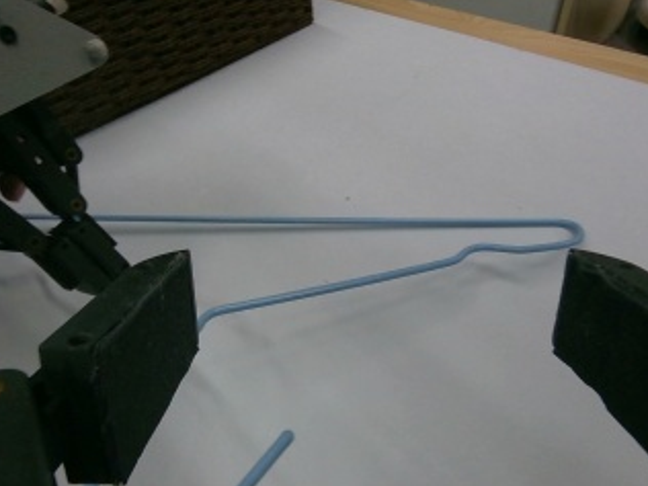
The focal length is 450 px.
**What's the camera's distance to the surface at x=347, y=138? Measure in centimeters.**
The camera is 34.4 centimeters from the surface at x=347, y=138.

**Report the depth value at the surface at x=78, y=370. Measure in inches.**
I'd say 2.4 inches.

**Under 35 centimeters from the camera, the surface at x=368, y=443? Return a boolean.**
True

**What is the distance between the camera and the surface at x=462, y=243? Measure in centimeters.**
25.9 centimeters or so.

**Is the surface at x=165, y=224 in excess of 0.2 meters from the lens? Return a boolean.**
True

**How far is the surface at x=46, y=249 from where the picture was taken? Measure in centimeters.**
Estimated at 19.0 centimeters.

